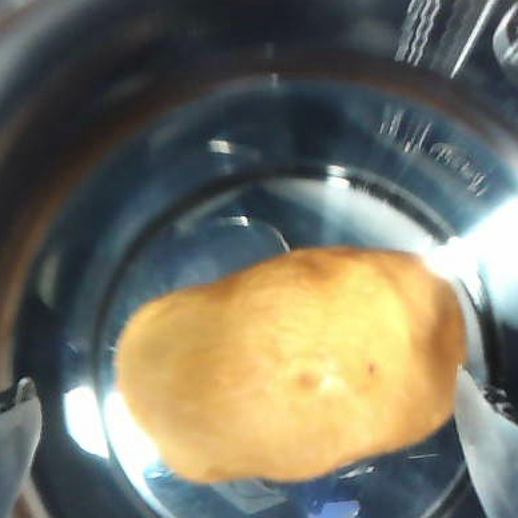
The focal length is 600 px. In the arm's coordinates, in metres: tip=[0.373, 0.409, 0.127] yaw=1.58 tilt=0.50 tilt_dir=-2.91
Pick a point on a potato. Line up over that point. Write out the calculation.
Potato: at (294, 362)
Spot straight below the gripper: (255, 394)
Offset right in the picture ~ 0.009 m
Offset up in the picture ~ 0.008 m
Picture right, in the arm's axes = (cos(yaw), sin(yaw)) = (cos(1.58), sin(1.58)) = (-0.009, 1.000)
Picture up, in the arm's axes = (-sin(yaw), cos(yaw)) = (-1.000, -0.009)
Move = offset right * picture right + offset up * picture up = 0.009 * (-0.009, 1.000) + 0.008 * (-1.000, -0.009) = (-0.008, 0.009) m
New position = tip + move = (0.373, 0.409) + (-0.008, 0.009) = (0.365, 0.418) m
Length of the move = sqrt((-0.008)**2 + 0.009**2) = 0.012 m
Lined up to begin with (within 0.02 m)? 0.012 < 0.02, so yes
